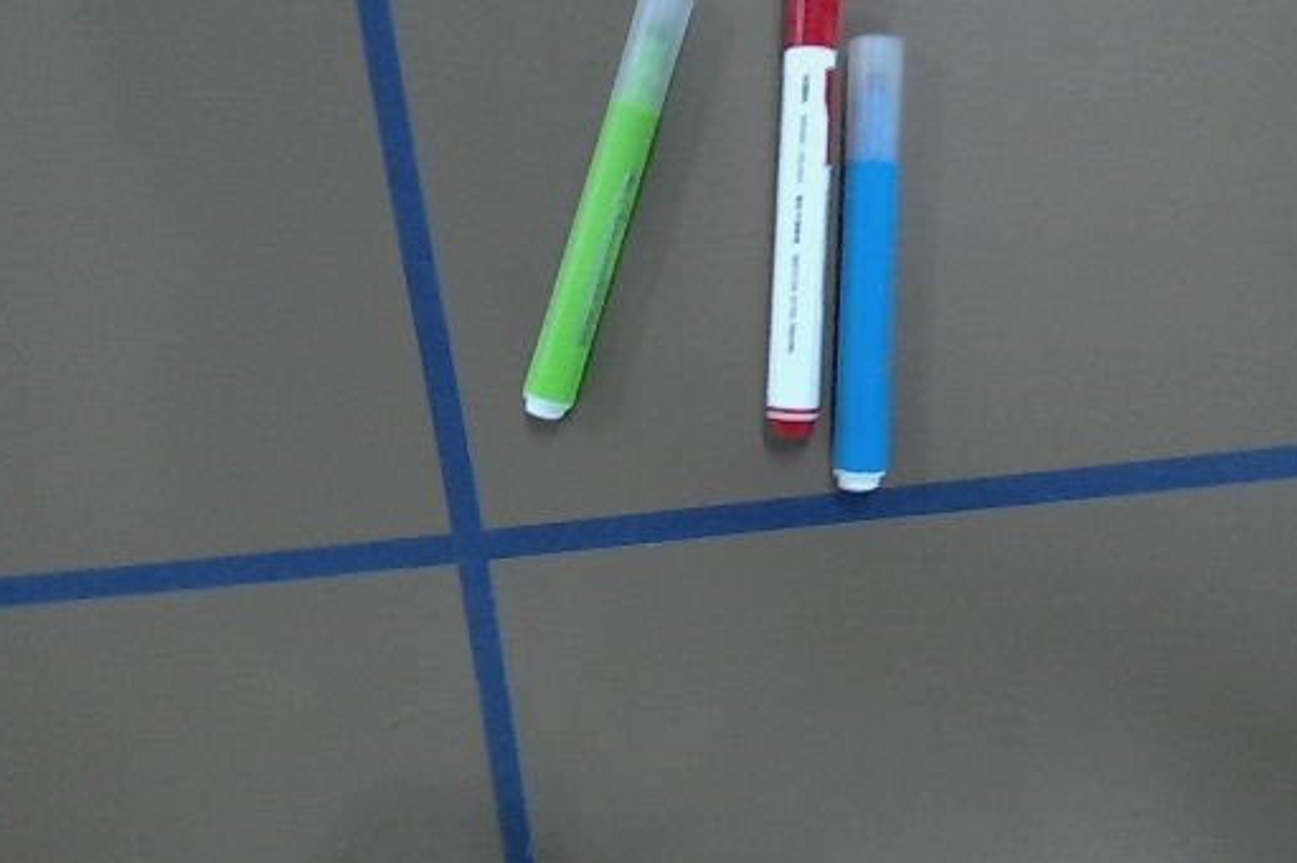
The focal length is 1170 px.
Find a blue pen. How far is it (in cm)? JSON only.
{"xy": [876, 57], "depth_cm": 34.6}
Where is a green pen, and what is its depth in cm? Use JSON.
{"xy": [661, 13], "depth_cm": 35.0}
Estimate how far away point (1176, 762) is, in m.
0.36
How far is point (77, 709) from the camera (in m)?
0.39
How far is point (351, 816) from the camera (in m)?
0.39
